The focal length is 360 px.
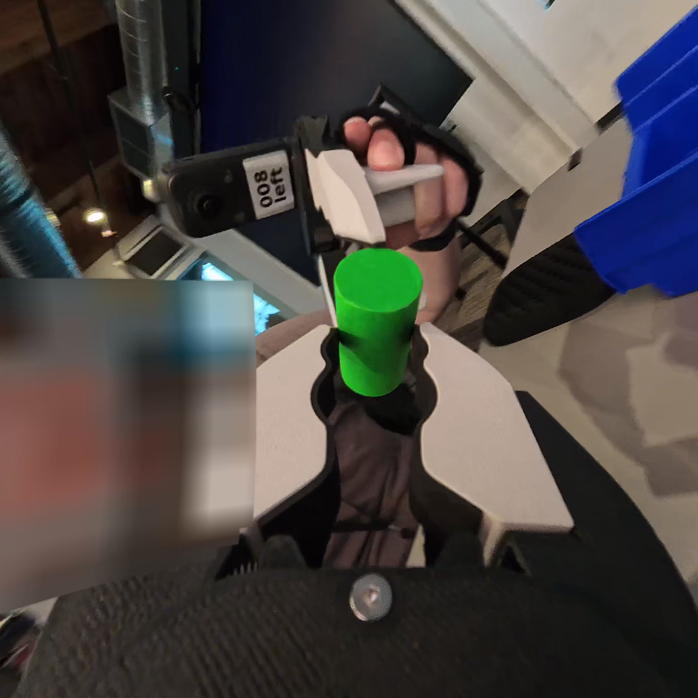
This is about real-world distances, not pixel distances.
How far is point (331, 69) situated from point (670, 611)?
64.59 inches

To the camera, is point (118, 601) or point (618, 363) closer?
point (118, 601)

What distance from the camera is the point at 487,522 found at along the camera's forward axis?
6.2 cm

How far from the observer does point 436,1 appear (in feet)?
6.321

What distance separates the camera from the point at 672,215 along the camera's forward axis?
7.74 inches

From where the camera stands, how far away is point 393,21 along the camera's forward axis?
110.8 cm

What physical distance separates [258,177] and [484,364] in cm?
20.5

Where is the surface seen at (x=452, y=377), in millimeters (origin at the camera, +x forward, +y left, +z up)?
(97, -29, -8)

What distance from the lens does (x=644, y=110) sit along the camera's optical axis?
31.2cm

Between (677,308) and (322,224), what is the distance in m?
0.262

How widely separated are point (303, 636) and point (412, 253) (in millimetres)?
352

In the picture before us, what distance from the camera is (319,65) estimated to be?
131.4 centimetres

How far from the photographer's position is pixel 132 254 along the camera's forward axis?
4.635 m

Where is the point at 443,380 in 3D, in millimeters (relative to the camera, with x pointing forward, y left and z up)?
(96, -26, -8)

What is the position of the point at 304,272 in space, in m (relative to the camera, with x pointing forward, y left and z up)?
(2.447, 0.281, 0.518)

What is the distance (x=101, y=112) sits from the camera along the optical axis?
11.404 feet

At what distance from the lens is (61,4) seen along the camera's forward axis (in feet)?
8.326

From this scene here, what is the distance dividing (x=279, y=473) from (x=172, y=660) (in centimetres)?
3.2

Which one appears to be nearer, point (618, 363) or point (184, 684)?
point (184, 684)

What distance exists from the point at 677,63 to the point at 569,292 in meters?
0.203
